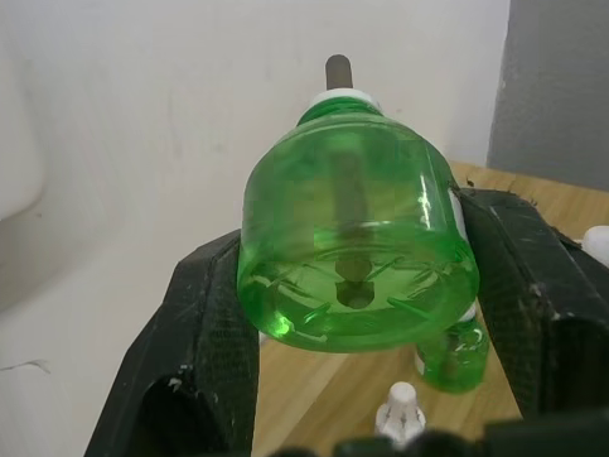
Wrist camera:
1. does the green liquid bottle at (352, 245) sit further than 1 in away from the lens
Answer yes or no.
Yes
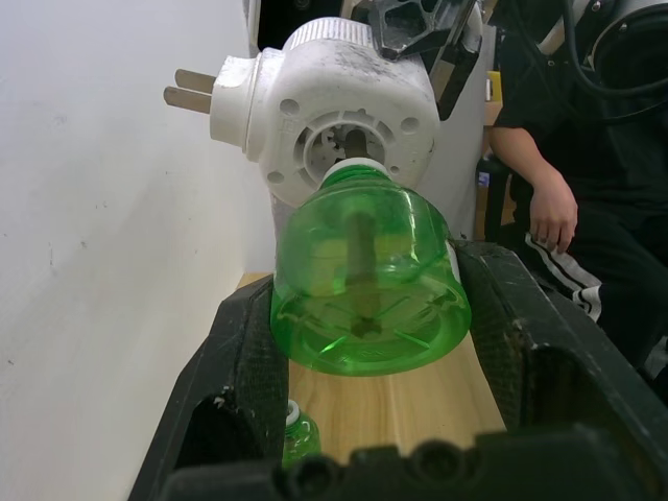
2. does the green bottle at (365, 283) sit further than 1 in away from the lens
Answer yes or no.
Yes
